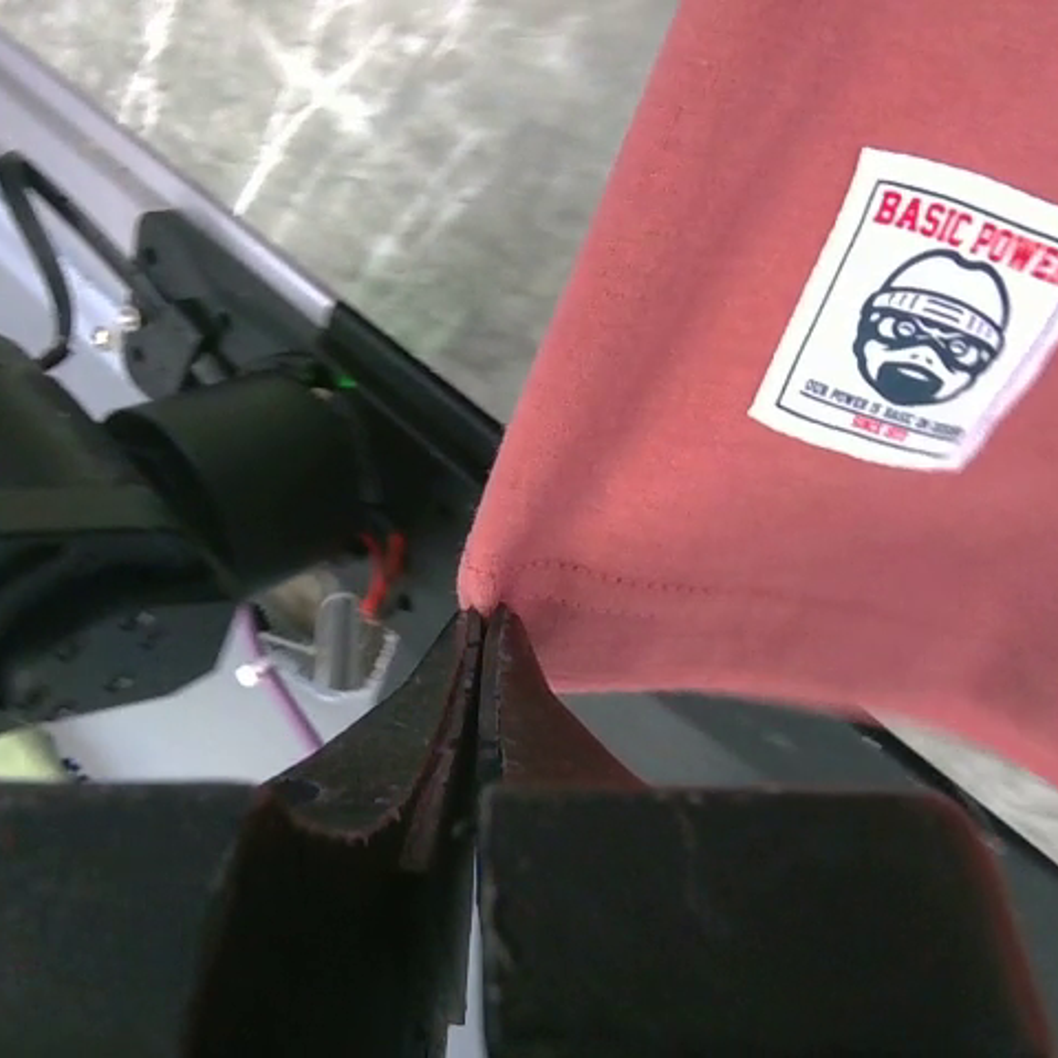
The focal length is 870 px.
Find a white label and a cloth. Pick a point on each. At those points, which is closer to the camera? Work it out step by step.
White label: pixel (953, 276), depth ≈ 15.6 cm
Cloth: pixel (825, 463), depth ≈ 17.8 cm
Comparison: 15.6 < 17.8
Closer: white label
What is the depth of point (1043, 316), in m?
0.153
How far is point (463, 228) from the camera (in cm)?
22.7
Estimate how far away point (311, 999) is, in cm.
4.5
